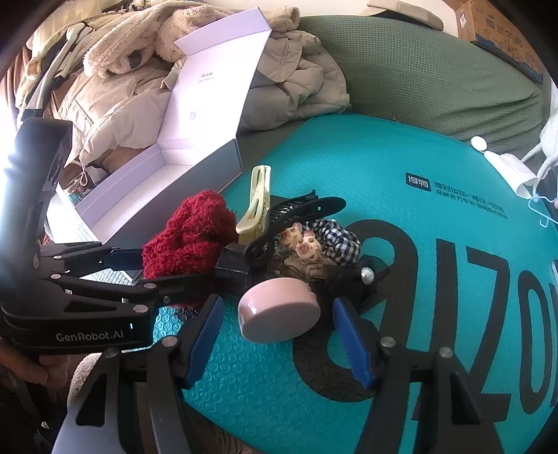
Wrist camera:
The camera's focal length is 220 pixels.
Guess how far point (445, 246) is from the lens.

The depth is 0.173 m.

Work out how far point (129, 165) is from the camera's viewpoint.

0.330 m.

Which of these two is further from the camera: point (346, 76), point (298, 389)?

Point (346, 76) is the more distant one.

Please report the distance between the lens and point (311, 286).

0.147 m or so.

